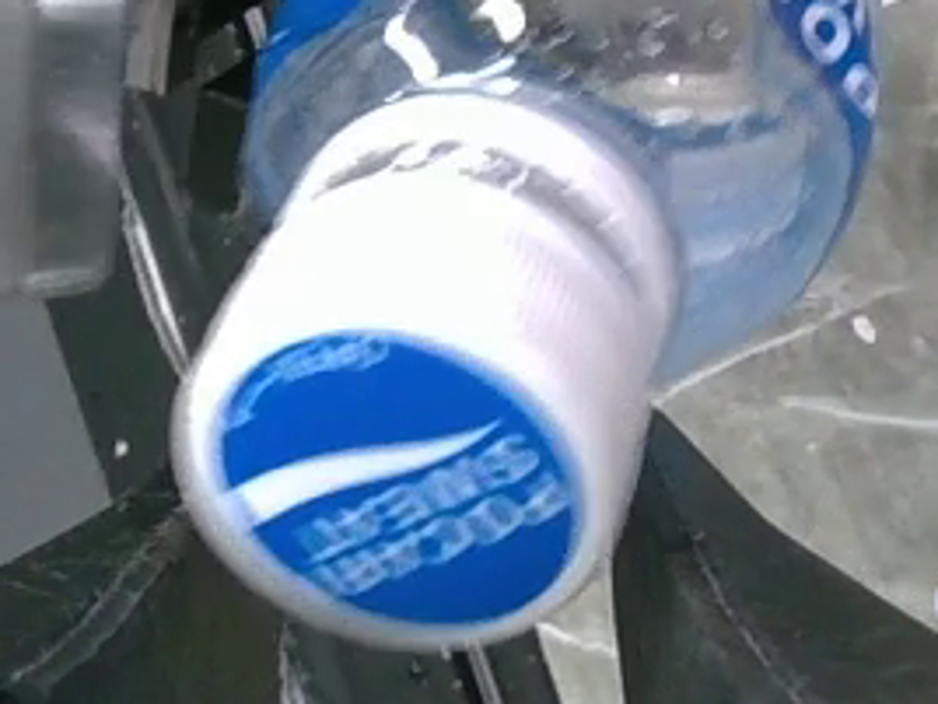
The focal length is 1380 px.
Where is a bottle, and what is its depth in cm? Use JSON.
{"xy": [558, 148], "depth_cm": 10.5}
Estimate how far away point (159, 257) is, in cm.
49.9
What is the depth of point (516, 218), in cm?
9.6
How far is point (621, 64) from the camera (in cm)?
11.9
